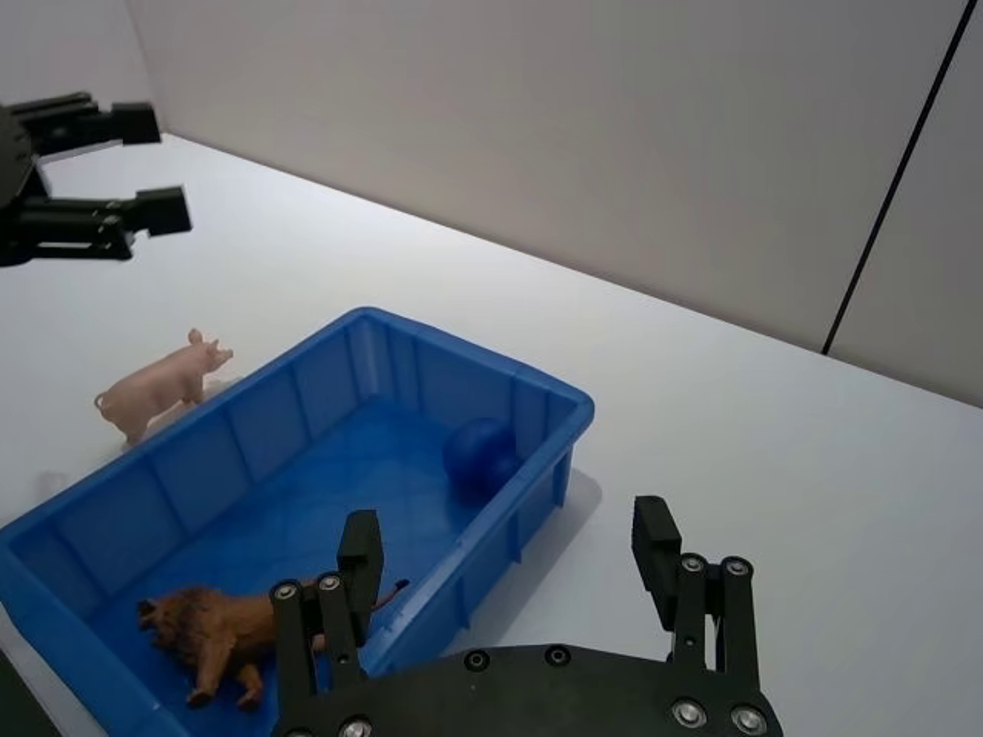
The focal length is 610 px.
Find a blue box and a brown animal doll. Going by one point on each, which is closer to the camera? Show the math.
Blue box: pixel (231, 502), depth ~ 35.5 cm
Brown animal doll: pixel (217, 633), depth ~ 26.4 cm
Compare the depths: 26.4 < 35.5
Closer: brown animal doll
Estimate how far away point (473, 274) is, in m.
0.58
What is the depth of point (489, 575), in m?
0.30
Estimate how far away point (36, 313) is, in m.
0.54
